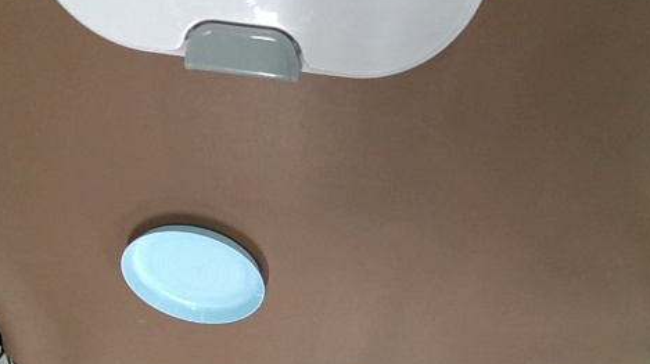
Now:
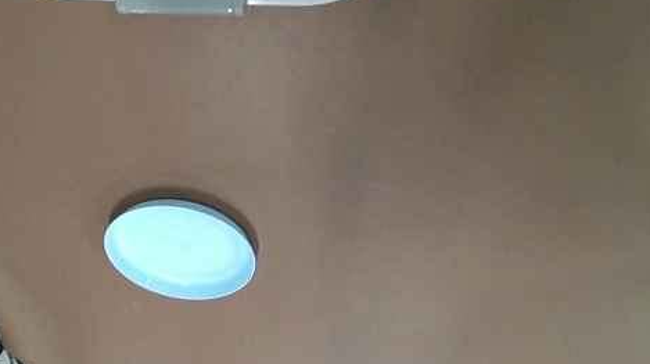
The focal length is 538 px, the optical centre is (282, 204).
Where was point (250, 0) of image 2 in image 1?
[304, 69]
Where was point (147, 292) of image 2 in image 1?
[154, 311]
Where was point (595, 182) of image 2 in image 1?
[596, 247]
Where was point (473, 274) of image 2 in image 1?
[472, 324]
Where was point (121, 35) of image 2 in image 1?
[166, 72]
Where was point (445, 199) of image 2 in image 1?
[453, 251]
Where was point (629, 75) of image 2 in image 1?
[636, 154]
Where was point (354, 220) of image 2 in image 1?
[363, 262]
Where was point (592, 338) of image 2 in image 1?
out of view
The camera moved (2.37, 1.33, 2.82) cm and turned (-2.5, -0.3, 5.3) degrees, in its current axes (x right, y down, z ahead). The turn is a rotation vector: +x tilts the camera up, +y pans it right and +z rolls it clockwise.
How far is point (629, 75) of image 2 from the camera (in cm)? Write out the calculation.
Same point in image 1: (636, 154)
Lens distortion: small
Corrected for the turn = (636, 154) rotated by (2.5, 0.3, -5.3) degrees = (635, 97)
Shift in y = 97 - 75 = 22 px
Pixels from centre = 97 - 204 = -107 px
Depth = (focal length · move down - pixels from centre · move ahead) / shift = (538 · 1.33 - (-107) · 2.82) / 22 = (715.54 - (-301.74)) / 22 = 1017.28 / 22 = 46.2 cm
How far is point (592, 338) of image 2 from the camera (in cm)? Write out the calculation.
Same point in image 1: out of view, so can't triangulate
Depth ≈ 77.7 cm
